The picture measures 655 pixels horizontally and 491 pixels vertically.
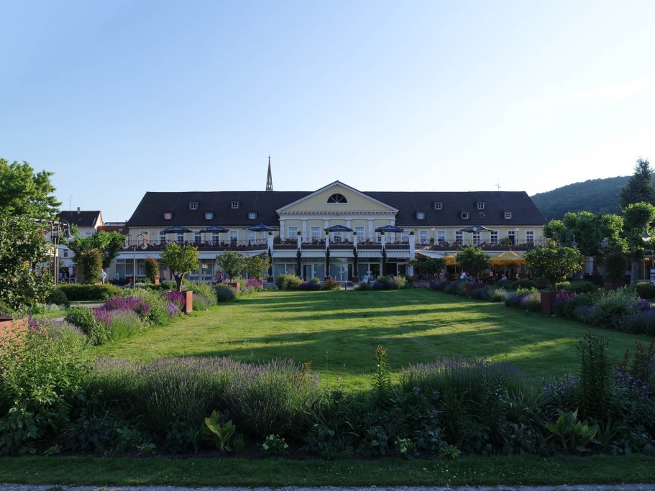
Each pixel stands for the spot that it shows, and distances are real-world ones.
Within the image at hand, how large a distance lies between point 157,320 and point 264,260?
1736 cm

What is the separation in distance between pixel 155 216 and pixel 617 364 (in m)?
50.8

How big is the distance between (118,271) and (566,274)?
4007cm

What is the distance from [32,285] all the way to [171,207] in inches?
1834

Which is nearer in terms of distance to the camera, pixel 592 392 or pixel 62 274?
pixel 592 392

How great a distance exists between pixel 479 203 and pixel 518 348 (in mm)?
45706

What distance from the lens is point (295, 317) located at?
15.7m

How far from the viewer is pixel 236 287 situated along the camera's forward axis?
24135 millimetres

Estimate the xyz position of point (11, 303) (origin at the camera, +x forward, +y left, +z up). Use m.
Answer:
(8.03, 4.92, -0.89)

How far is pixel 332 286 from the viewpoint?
3200 cm

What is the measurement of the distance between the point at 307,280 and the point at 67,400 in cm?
3894

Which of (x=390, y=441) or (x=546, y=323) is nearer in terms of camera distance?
(x=390, y=441)

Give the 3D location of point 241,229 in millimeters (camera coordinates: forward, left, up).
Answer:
(51428, 8502, 1567)

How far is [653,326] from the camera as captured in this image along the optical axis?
11.6m

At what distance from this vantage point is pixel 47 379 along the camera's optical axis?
5.00 m

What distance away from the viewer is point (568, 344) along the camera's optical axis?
1027 cm

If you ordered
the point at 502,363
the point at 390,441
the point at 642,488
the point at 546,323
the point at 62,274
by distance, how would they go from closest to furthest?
the point at 642,488 < the point at 390,441 < the point at 502,363 < the point at 546,323 < the point at 62,274

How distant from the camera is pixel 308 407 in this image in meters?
5.01

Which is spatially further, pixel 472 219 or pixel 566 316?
pixel 472 219

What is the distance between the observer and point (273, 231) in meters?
51.3

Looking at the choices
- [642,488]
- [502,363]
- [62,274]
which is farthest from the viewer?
[62,274]

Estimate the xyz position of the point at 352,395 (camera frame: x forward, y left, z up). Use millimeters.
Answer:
(5572, -270, -1608)

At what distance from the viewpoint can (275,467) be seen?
4.35m
